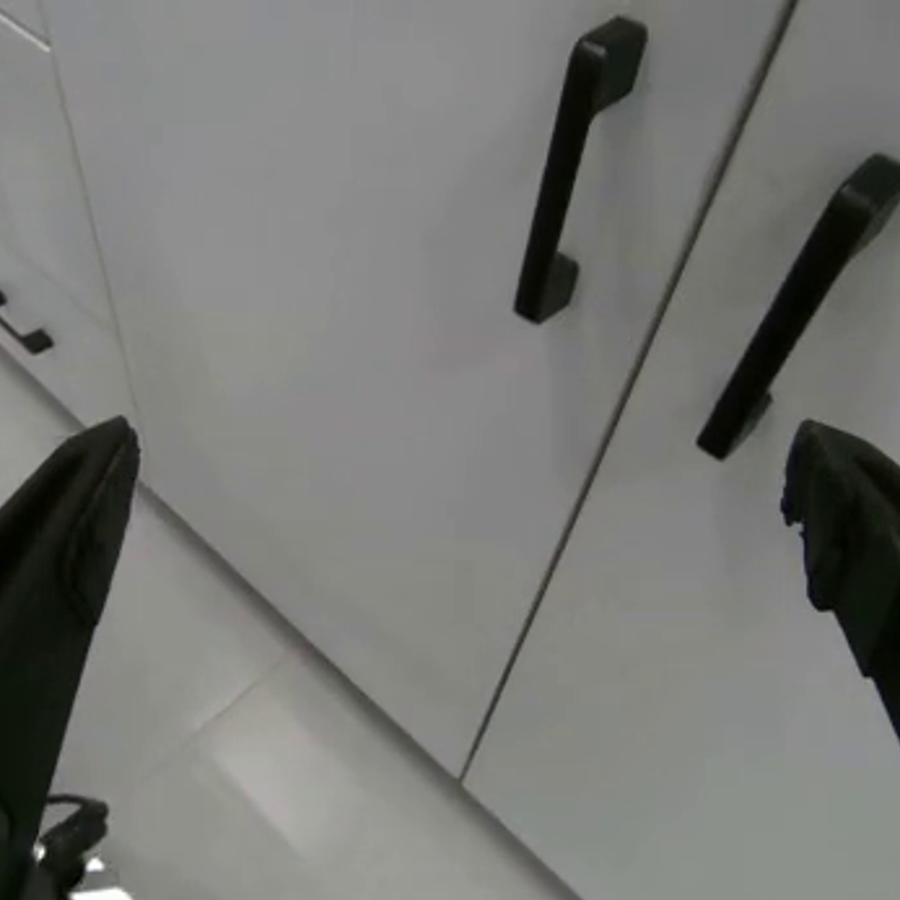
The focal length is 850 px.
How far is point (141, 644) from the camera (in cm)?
82.6
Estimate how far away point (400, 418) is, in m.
0.424
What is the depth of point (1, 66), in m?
0.546
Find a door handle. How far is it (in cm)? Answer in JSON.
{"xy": [870, 193], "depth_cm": 18.8}
